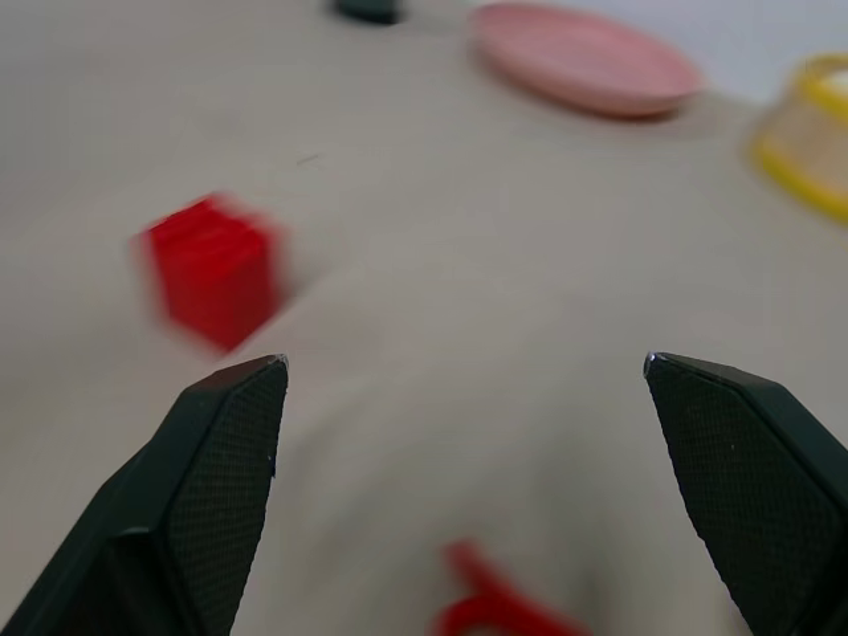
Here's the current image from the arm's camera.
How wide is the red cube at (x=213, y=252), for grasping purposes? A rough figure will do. around 4 cm
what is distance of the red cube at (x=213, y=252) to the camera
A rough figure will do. around 16 cm
